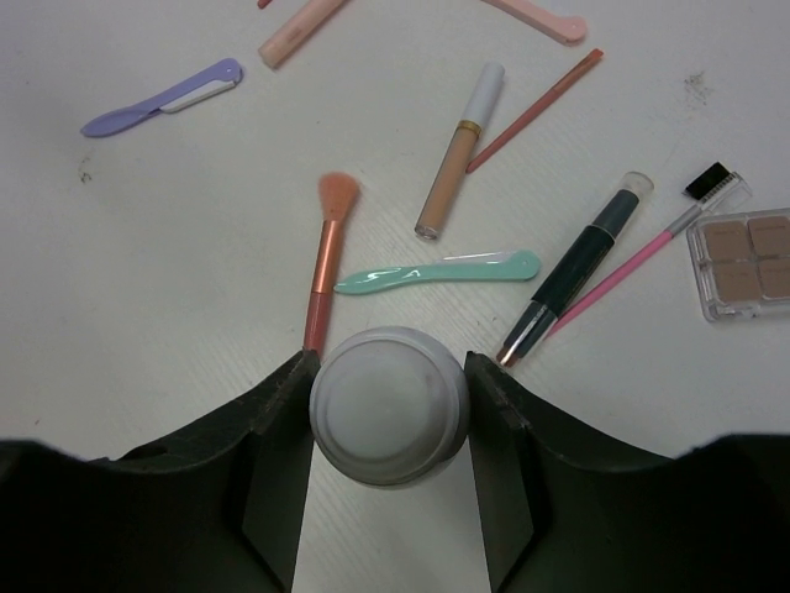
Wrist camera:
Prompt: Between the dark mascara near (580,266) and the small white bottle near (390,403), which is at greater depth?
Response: dark mascara

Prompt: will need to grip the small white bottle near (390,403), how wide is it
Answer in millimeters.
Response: 39

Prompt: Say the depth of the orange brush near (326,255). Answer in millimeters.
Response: 256

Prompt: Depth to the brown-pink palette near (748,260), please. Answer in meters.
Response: 0.232

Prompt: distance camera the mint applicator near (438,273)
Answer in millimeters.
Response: 253

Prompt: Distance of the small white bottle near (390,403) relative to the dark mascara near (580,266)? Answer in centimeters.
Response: 16.0

